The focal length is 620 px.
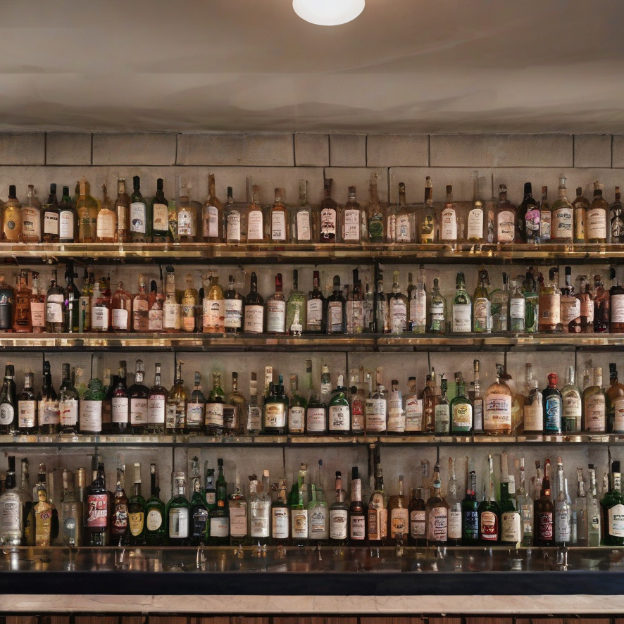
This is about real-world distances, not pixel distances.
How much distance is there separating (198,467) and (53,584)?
77cm

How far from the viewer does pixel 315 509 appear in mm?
2801

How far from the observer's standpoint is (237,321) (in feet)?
9.47

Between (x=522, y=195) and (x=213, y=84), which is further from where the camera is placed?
(x=522, y=195)

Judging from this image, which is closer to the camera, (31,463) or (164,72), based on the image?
(164,72)

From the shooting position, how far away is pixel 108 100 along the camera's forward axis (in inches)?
107

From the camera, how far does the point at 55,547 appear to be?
107 inches

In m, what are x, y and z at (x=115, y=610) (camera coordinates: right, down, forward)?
(-0.75, 1.15, 2.36)

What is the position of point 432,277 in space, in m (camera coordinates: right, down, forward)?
(0.60, -0.17, 3.10)

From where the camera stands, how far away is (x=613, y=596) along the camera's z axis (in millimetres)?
2460

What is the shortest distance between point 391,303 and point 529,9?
131cm

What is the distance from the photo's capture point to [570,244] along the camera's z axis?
9.30ft

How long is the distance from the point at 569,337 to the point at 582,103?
1.03m

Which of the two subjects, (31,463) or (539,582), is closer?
(539,582)

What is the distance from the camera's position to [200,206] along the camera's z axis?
3031mm

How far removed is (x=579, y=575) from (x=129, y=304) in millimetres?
2273

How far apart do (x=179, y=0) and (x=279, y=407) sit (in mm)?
1677

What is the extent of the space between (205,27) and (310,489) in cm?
202

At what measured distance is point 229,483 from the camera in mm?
3033

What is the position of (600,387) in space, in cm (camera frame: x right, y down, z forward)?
(134, 35, 291)

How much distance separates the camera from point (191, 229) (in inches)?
115
